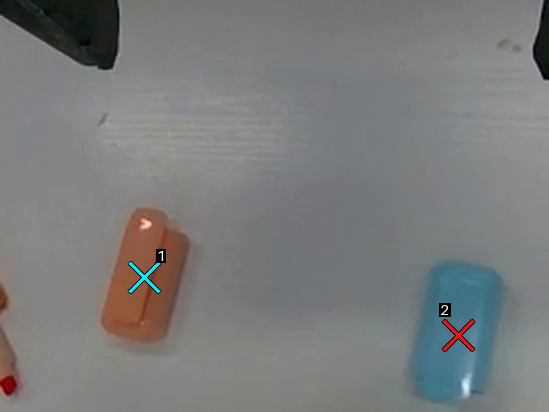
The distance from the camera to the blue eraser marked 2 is 24.3cm.
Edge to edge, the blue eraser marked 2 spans 2.4cm.
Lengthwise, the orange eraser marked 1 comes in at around 4.6cm.
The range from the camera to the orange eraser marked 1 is 27.5cm.
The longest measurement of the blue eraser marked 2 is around 4.4cm.
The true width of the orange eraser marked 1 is 2.4cm.
